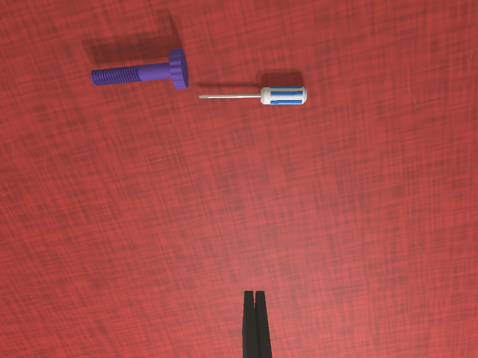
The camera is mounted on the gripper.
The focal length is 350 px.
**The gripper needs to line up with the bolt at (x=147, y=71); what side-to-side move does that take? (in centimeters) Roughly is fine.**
Left: 9 cm

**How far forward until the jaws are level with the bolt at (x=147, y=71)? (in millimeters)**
Approximately 263 mm

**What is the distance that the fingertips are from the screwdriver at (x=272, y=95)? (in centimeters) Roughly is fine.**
Approximately 27 cm

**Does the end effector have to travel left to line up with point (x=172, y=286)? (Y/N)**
Y

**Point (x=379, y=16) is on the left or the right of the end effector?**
Right

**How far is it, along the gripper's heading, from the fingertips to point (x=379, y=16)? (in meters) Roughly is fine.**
Approximately 0.28 m

